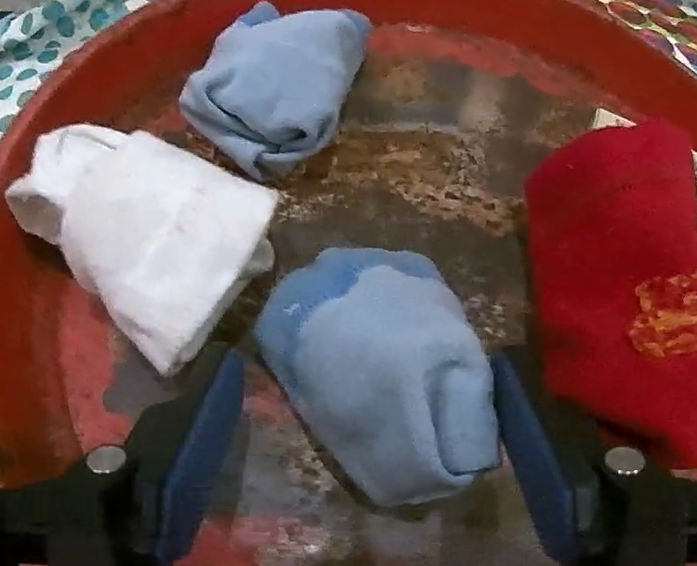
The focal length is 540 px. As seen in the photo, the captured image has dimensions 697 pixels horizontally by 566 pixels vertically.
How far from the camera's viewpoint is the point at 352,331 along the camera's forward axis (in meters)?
0.128

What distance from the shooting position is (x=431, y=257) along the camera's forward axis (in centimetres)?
19.3

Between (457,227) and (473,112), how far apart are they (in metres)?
0.069

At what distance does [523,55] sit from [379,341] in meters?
0.215

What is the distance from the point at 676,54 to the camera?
0.286 m

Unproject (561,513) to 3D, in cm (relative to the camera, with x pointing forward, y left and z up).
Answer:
(7.3, -3.2, -3.6)

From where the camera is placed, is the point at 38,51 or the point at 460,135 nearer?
the point at 460,135

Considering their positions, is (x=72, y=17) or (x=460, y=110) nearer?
(x=460, y=110)

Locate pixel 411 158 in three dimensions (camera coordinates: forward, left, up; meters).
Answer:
(0.218, -0.026, 0.051)

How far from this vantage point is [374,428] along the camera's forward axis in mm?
120

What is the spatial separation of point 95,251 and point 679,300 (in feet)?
0.522

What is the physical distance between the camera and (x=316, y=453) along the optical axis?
0.155 metres

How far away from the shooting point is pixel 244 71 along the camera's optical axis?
0.180 meters

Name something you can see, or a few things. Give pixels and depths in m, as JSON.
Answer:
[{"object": "red sock", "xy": [625, 286], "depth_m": 0.142}, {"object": "light blue rolled sock", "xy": [379, 376], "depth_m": 0.119}, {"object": "round red tray", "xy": [36, 305], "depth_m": 0.164}]

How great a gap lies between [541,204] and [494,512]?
0.337 feet

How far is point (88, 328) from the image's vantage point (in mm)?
167

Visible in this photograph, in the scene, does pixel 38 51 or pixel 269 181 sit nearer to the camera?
pixel 269 181

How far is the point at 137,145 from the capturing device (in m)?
0.145
